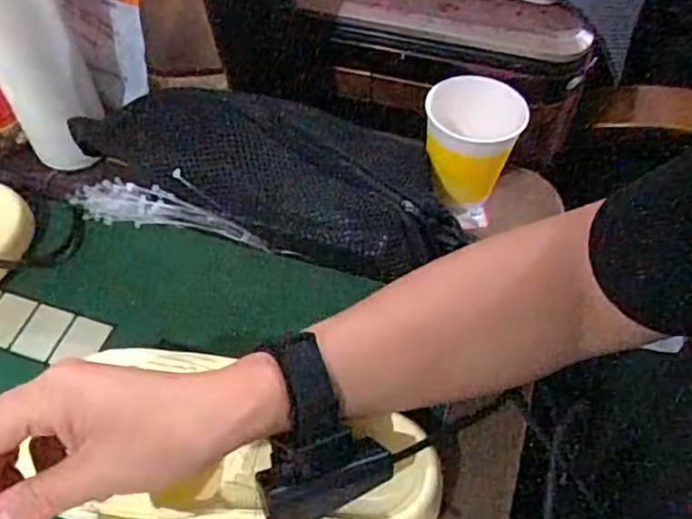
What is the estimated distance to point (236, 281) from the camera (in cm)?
44.2

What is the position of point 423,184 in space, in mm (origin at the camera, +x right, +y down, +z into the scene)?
(54, -53, 453)

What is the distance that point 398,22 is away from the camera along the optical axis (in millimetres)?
485

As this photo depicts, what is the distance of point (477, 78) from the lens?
1.579 ft

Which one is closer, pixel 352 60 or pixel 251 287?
pixel 251 287

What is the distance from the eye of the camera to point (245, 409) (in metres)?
0.312

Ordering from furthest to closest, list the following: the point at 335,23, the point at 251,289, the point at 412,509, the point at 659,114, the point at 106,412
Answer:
the point at 659,114 → the point at 335,23 → the point at 251,289 → the point at 412,509 → the point at 106,412

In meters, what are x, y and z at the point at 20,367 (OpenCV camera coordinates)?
(-0.221, 0.073, 0.438)

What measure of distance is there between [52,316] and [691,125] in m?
0.581

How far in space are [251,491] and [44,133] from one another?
1.087 feet

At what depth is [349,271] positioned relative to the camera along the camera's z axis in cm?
43.7

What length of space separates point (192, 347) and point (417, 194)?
186mm

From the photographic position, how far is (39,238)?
1.620 ft

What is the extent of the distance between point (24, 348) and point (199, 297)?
0.127 m

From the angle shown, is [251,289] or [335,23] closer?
[251,289]

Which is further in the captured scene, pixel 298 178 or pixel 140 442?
pixel 298 178

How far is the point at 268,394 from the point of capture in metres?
0.318

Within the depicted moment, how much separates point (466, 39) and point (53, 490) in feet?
1.287

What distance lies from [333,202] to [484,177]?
0.118 metres

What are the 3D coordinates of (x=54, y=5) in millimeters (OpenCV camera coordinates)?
(-199, -173, 441)

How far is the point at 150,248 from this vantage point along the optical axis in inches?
17.72

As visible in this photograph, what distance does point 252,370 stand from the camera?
32.3cm

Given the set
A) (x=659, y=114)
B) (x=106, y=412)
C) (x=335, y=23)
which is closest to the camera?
(x=106, y=412)
